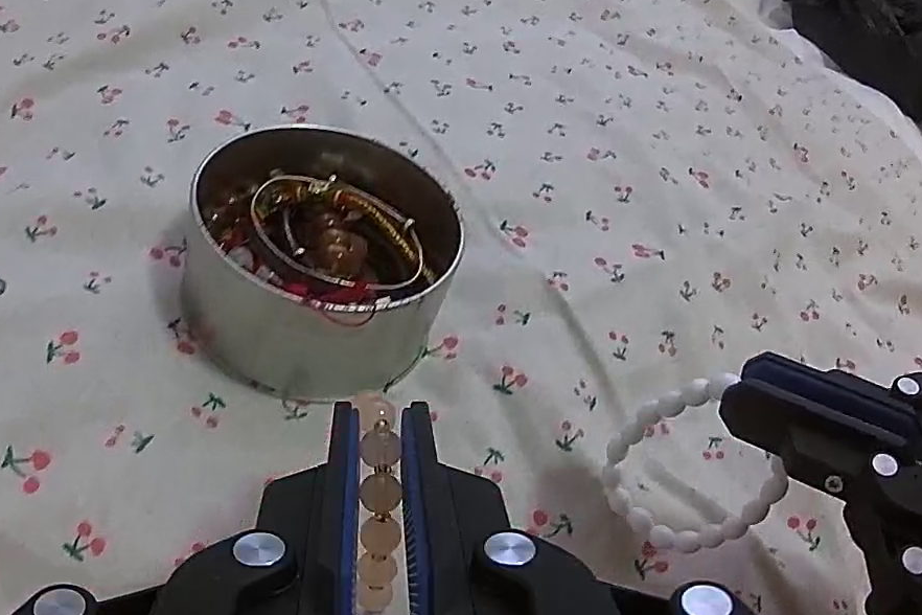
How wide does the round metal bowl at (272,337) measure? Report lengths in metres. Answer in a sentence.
A grasp on the round metal bowl at (272,337) requires a jaw opening of about 0.083 m.
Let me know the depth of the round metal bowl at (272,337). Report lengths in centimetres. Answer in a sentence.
From the lens, the round metal bowl at (272,337) is about 19.7 cm away.
